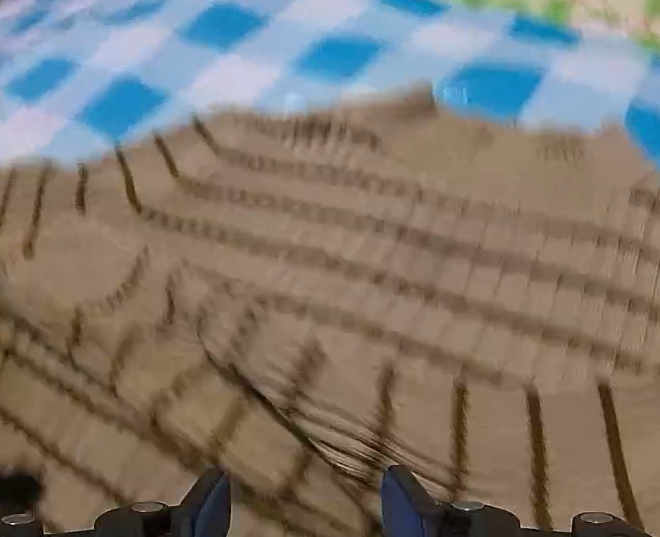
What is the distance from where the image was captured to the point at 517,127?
0.996ft

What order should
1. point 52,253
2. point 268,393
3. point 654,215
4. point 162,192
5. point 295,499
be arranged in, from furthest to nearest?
point 162,192 → point 52,253 → point 654,215 → point 268,393 → point 295,499

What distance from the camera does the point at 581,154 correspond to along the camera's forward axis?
277 millimetres

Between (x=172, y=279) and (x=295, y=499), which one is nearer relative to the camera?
(x=295, y=499)

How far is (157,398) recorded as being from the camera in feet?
0.723

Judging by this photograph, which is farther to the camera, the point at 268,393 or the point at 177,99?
the point at 177,99

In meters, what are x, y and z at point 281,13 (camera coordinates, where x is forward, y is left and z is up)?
(0.447, 0.037, 0.208)

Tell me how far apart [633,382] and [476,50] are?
267 mm

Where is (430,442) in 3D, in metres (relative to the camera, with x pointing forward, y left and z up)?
(0.191, -0.034, -0.058)

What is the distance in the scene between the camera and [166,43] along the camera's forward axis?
0.432 meters

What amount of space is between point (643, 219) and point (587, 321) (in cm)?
6.8

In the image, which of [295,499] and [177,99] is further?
[177,99]

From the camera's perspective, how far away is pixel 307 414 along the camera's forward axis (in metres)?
0.205

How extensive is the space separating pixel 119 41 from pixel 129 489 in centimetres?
38.5

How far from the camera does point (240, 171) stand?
0.316 m

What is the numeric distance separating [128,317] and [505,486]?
0.173 metres

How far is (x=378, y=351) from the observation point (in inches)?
8.71

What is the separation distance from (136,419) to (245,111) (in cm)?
20.9

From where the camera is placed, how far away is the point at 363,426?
7.81 inches

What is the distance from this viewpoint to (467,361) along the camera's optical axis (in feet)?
0.695

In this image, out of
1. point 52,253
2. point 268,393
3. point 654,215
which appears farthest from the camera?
point 52,253

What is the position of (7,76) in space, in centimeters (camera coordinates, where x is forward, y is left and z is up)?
(45.0, 28.2, 18.0)

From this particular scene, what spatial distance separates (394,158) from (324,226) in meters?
0.057
